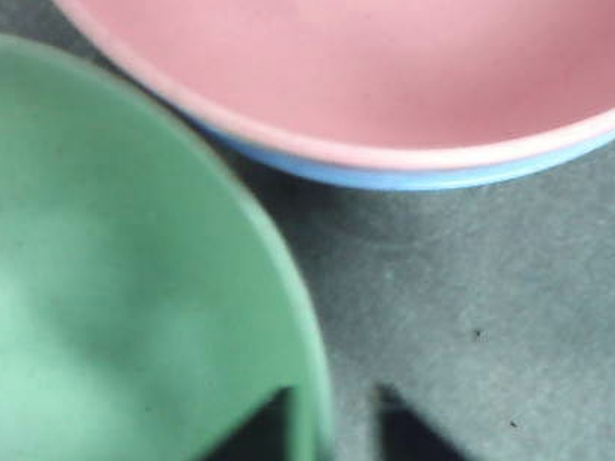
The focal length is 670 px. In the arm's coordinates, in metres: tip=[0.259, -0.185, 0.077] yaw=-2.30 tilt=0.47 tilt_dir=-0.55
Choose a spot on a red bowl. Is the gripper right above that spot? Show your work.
Red bowl: pixel (412, 21)
Where the gripper would land: (339, 433)
Error right in the image ≈ 0.016 m
Error up in the image ≈ 0.105 m
Image right, in the arm's axes = (cos(yaw), sin(yaw)) = (cos(-2.30), sin(-2.30)) = (-0.666, -0.746)
Image up, in the arm's axes = (-sin(yaw), cos(yaw)) = (0.746, -0.666)
Move = error right × image right + error up × image up = 0.016 × (-0.666, -0.746) + 0.105 × (0.746, -0.666) = (0.068, -0.082) m
New position = tip + move = (0.259, -0.185) + (0.068, -0.082) = (0.327, -0.267) m
Distance to move = √(0.068² + (-0.082)²) = 0.107 m
Lined up (within 0.02 m)? 0.107 ≥ 0.02, so no
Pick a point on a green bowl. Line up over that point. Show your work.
Green bowl: pixel (43, 316)
Where the gripper would land: (339, 433)
Error right in the image ≈ -0.092 m
Error up in the image ≈ 0.025 m
Image right, in the arm's axes = (cos(yaw), sin(yaw)) = (cos(-2.30), sin(-2.30)) = (-0.666, -0.746)
Image up, in the arm's axes = (-sin(yaw), cos(yaw)) = (0.746, -0.666)
Move = error right × image right + error up × image up = -0.092 × (-0.666, -0.746) + 0.025 × (0.746, -0.666) = (0.080, 0.052) m
New position = tip + move = (0.259, -0.185) + (0.080, 0.052) = (0.339, -0.133) m
Distance to move = √(0.080² + 0.052²) = 0.095 m
Lined up to begin with (within 0.02 m)? 0.095 ≥ 0.02, so no
